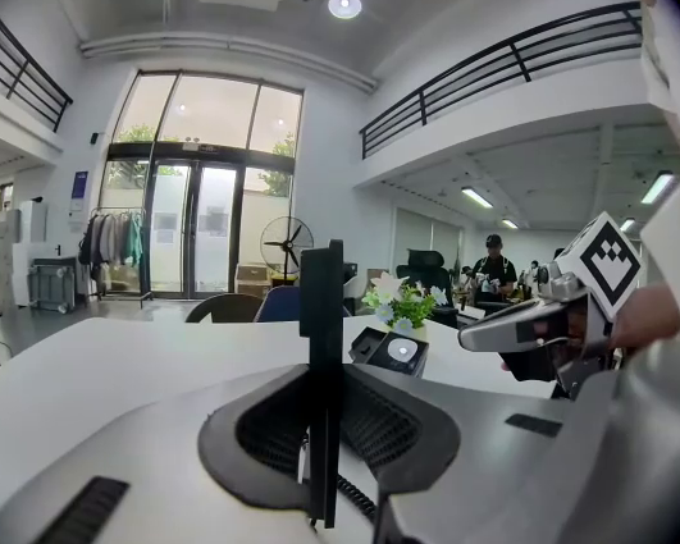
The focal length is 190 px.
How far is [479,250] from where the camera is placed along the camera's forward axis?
5.56 metres

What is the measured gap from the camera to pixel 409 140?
249.3 centimetres

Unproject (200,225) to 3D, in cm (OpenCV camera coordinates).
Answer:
(-236.5, -79.2, 277.2)

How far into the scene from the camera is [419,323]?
399mm

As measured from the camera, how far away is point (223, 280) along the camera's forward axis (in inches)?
120.65

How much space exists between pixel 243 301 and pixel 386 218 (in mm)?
3858

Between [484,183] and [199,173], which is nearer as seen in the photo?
[199,173]

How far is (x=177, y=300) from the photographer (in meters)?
2.62

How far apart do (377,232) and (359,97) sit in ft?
10.71

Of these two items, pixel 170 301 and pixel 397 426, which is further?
pixel 170 301

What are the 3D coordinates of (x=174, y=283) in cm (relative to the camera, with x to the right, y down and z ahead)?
(-278.6, 20.3, 262.3)

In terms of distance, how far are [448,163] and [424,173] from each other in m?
0.61

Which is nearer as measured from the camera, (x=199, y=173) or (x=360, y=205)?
(x=199, y=173)

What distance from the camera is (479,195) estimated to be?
3.11m

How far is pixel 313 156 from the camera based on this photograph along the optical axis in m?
3.33

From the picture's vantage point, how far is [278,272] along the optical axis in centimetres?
286.1

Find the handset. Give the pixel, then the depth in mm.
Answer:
(323,315), 95 mm

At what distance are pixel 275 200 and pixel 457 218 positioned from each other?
5590 mm
